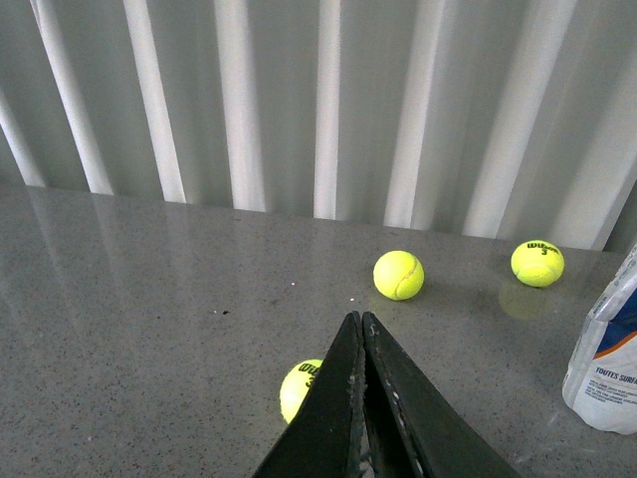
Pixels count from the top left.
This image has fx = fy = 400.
The real width of the tennis ball at pixel (399, 273) is roughly 0.066 meters.
From the viewpoint of this photo, the tennis ball at pixel (399, 273) is 0.512 meters away.
